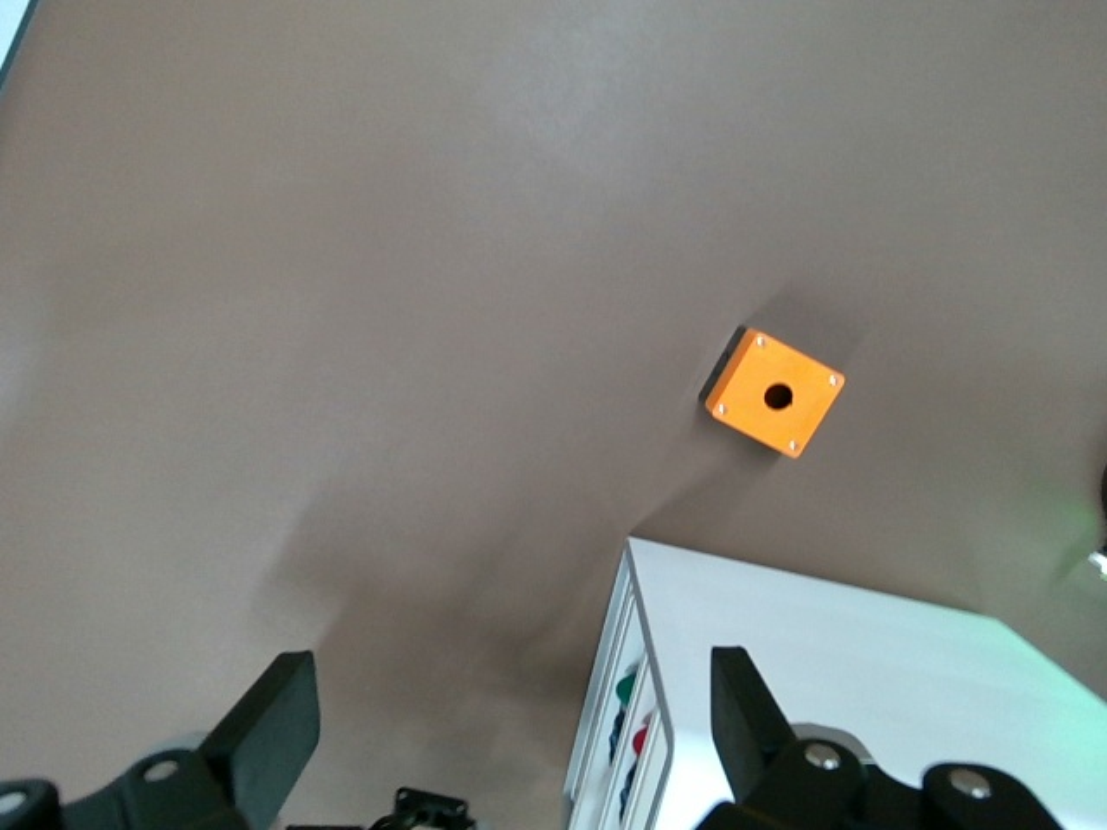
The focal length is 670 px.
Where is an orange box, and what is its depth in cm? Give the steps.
Pixel: (774, 393)
Opposite edges: (723, 367), (822, 419)
Size in pixels = √((822 − 723)² + (419 − 367)²) = 112 px
Real size ≈ 8.5 cm
Depth = focal length × real size / size in pixels = 670 × 8.5 / 112 = 50.8 cm
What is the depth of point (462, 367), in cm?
57.1
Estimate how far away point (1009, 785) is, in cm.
9.4
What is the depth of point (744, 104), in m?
0.515
